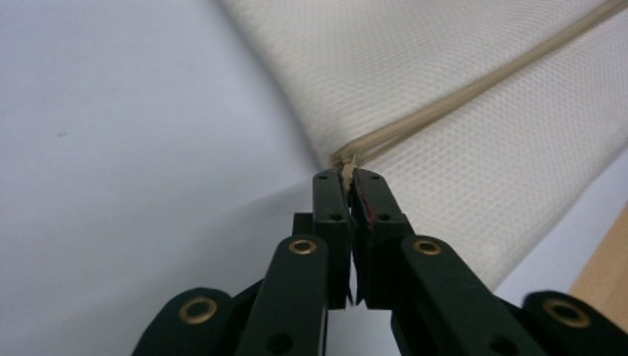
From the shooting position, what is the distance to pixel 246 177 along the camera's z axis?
0.459 feet

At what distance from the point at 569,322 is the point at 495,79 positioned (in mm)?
192

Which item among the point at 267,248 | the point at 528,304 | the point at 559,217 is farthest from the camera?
the point at 559,217

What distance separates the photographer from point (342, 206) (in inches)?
3.40

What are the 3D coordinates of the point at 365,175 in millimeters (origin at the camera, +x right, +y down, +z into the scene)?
(18, -1, 111)

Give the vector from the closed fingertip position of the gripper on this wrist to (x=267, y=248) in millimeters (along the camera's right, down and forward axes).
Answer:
(-29, 21, 18)

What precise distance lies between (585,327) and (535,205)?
0.491 feet

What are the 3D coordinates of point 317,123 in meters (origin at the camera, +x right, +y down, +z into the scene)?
(0.002, -0.027, 0.161)

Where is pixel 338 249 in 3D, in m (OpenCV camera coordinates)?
(0.006, 0.018, 0.080)

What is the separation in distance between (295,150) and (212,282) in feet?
0.23

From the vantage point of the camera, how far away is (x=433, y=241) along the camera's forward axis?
7.5 cm

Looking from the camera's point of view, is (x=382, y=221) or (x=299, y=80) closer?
(x=382, y=221)

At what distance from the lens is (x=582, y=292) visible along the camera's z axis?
171 mm

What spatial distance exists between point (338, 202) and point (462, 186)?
0.11 metres

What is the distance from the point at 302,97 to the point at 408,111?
57mm

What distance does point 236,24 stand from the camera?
181 mm

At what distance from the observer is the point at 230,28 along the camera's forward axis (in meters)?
0.18

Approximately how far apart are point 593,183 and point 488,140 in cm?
9.1

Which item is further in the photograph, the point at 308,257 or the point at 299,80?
the point at 299,80

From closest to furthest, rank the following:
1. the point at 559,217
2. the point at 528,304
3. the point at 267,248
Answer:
the point at 528,304, the point at 267,248, the point at 559,217

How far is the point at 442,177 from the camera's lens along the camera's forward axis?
6.67 inches

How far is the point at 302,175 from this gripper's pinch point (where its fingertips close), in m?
0.04

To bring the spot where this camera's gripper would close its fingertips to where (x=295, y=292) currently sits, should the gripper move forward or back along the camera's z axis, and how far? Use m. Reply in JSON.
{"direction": "back", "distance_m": 0.055}

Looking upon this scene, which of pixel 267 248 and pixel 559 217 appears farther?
pixel 559 217

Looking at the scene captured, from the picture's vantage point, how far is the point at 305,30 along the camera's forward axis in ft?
0.61

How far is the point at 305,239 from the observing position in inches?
2.94

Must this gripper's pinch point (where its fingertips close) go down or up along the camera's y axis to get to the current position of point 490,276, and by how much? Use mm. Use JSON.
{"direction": "down", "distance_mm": 41}
